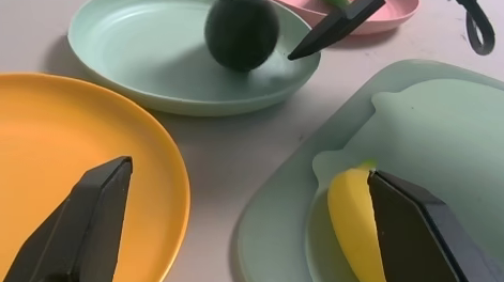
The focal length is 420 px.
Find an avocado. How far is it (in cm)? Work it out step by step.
Pixel: (243, 27)
Edges: (204, 33), (278, 33)
Apparent size = 278 − 204 = 74 px
Real size ≈ 5.4 cm
Distance from the camera = focal length × real size ÷ apparent size = 420 × 5.4 ÷ 74 = 30.6 cm
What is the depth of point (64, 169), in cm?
24.1
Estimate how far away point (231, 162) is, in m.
0.26
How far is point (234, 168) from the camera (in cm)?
26.1
